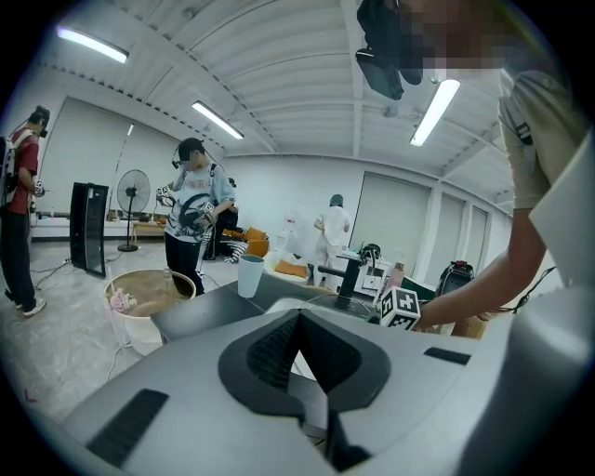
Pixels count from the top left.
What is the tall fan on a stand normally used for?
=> It is normally used to move air around and keep people cool.
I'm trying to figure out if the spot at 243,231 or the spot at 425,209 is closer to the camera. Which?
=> The spot at 425,209 is closest.
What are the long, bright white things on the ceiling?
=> Ceiling lights
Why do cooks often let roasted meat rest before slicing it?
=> Resting helps the meat hold on to its juices when it is cut.
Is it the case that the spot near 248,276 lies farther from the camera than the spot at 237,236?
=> no
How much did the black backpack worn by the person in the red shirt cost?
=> I can't tell what the backpack cost from what I see.
